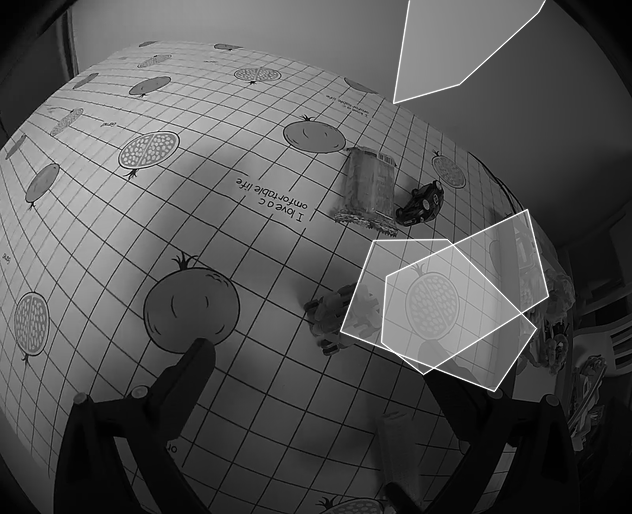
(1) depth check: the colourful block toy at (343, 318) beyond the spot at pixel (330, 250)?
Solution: Nope.
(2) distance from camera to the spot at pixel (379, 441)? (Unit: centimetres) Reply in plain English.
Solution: Roughly 14.7 centimeters.
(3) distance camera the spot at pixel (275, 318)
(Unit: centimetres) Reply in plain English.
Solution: Roughly 16.3 centimeters from the viewpoint.
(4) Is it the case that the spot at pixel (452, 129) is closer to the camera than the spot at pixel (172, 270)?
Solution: Nope.
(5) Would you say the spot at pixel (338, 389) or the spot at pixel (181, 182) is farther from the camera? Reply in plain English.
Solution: the spot at pixel (181, 182)
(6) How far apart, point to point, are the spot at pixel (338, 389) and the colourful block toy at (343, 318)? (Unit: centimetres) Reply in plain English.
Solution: 5.7 centimeters
